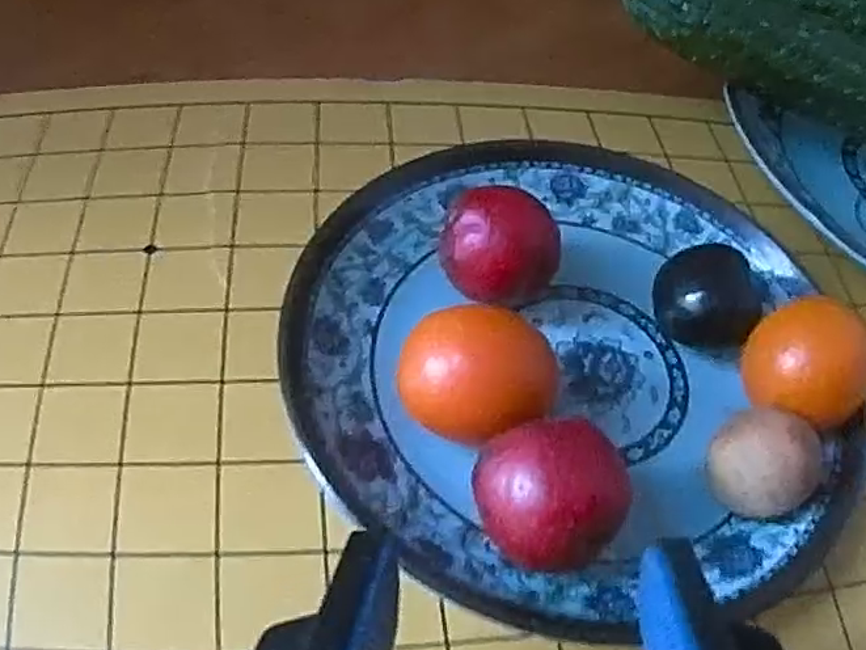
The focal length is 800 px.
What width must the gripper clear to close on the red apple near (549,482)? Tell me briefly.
Something like 30 mm.

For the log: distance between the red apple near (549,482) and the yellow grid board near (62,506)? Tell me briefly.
approx 109 mm

